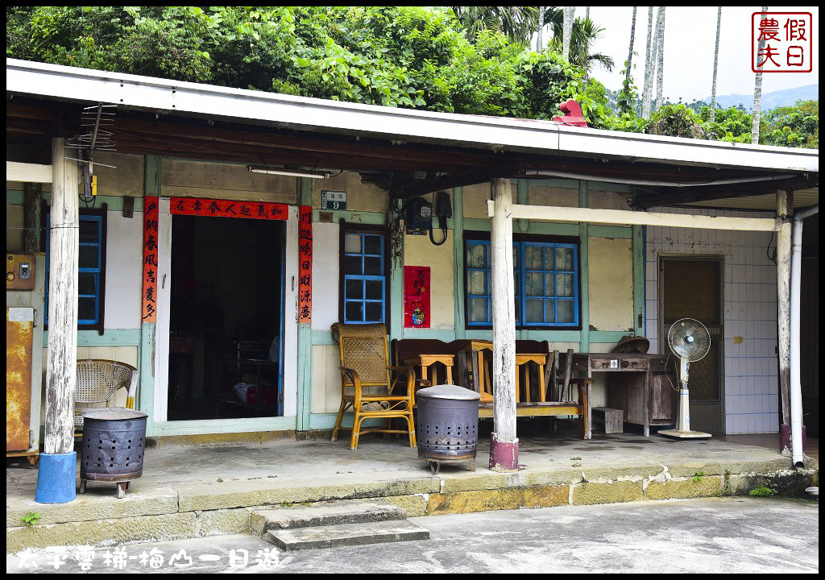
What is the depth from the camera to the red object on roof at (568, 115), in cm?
626.2
